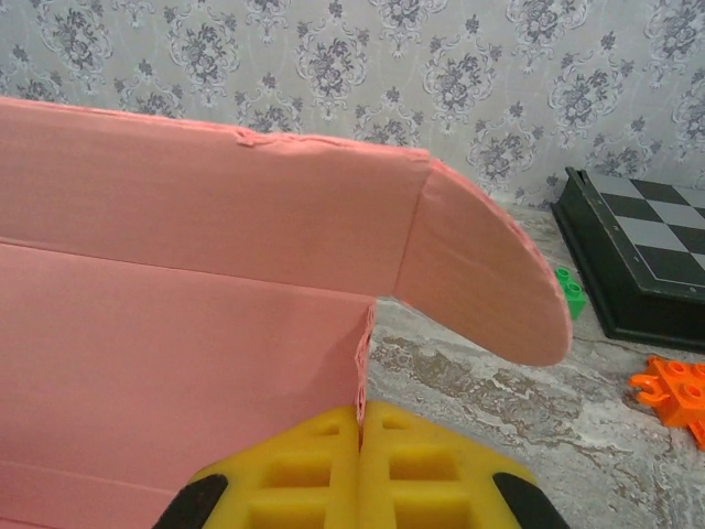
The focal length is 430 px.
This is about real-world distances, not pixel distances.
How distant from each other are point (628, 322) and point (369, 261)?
26.6 cm

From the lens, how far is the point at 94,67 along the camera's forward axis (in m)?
0.399

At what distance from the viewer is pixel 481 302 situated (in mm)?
85

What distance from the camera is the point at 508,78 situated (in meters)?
0.383

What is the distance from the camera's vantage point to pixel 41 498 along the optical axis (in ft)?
0.452

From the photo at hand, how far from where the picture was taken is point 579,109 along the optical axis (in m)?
0.394

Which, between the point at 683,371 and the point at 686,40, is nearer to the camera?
the point at 683,371

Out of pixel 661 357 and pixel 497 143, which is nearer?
pixel 661 357

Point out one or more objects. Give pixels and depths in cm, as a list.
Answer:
- upright pink wall [166,332]: 10.3 cm

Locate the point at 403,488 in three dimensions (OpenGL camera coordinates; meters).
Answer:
(0.007, -0.031, -0.060)

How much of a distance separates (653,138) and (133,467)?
48.2 cm

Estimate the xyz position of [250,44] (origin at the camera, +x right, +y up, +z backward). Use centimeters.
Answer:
(-9.2, 19.6, -38.0)

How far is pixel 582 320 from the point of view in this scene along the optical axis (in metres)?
0.300

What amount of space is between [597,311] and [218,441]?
0.280m

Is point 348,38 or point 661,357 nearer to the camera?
point 661,357

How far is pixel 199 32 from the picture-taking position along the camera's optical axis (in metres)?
0.376

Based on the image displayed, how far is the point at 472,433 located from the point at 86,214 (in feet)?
0.672

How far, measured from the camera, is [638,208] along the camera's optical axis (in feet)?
1.151
